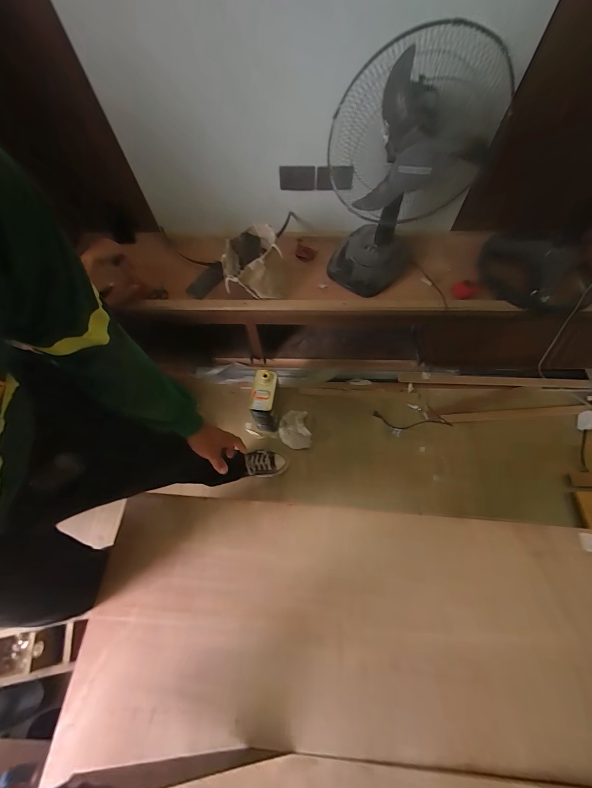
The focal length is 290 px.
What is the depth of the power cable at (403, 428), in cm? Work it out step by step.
Edges: (372, 413), (452, 426)
Real size ≈ 35.2 cm
Apparent size = sqrt((452 - 372)^2 + (426 - 413)^2) = 81 px
Distance from the camera = focal length * real size / apparent size = 290 * 35.2 / 81 = 126.0 cm
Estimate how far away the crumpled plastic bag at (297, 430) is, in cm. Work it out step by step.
Edges: (295, 410), (295, 450)
Real size ≈ 17.0 cm
Apparent size = 450 - 410 = 40 px
Distance from the camera = focal length * real size / apparent size = 290 * 17.0 / 40 = 123.2 cm
